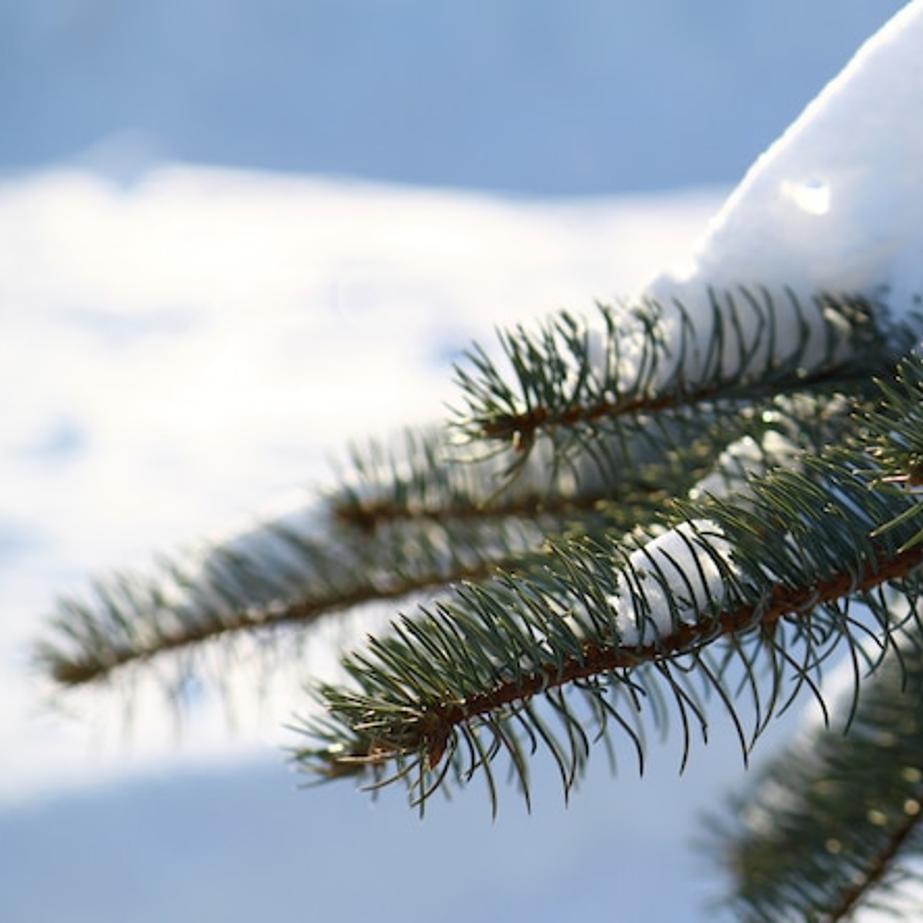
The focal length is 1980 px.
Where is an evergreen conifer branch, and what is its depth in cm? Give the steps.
Location: (323, 560)
Opposite edges: (36, 651), (635, 485)
Apparent size = √((635 - 36)² + (651 - 485)²) = 622 px
Actual size ≈ 14.0 cm
Depth = focal length × actual size / apparent size = 1980 × 14.0 / 622 = 44.6 cm
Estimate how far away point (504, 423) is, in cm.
36.8
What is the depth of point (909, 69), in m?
0.376
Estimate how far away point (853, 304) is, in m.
0.385
